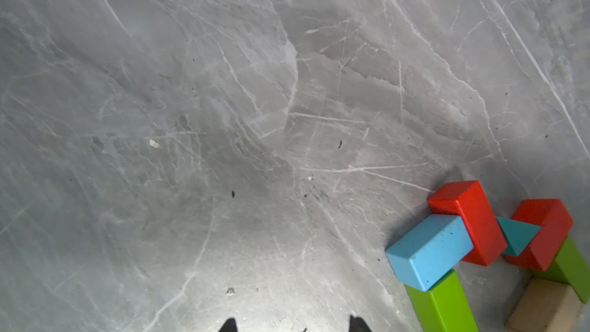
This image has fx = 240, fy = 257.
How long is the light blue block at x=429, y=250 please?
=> roughly 0.064 meters
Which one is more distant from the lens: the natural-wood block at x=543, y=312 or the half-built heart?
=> the natural-wood block
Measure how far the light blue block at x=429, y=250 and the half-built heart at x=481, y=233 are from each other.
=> roughly 0.052 meters
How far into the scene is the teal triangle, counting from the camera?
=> roughly 0.204 meters
